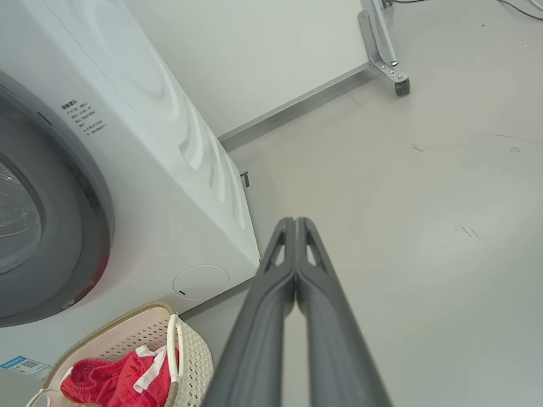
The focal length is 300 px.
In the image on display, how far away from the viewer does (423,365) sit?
40.0 cm

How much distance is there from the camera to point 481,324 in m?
0.40

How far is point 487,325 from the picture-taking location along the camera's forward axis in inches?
15.62

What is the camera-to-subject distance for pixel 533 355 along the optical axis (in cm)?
35.2

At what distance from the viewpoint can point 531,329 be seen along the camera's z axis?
14.54 inches

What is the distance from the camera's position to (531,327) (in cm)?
37.0

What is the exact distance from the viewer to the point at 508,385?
34.7 cm
